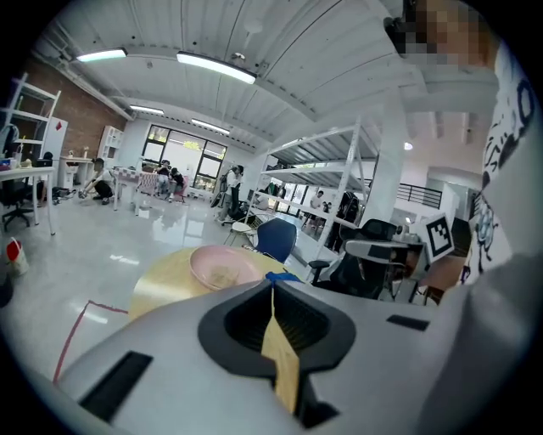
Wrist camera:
### what depth is the spot at (201, 223) at
2.83 meters

### I want to know how far the spot at (300, 127) is from the camera.
2.56 meters

### What is the depth value of the spot at (251, 119)?
3.10 meters

### How far from the camera would you say the spot at (171, 222) is?
2.26 meters

### What is the depth value of the spot at (277, 225)?
1.35 meters

### Can you estimate how far the spot at (171, 222) is from the spot at (277, 225)?
2.29 meters

### Give the 3D distance separating the spot at (245, 232) and the spot at (300, 127).
2.65 meters

### Depth check: is the spot at (316, 115) in front of the spot at (245, 232) from the camera's point of view? True or false?
false

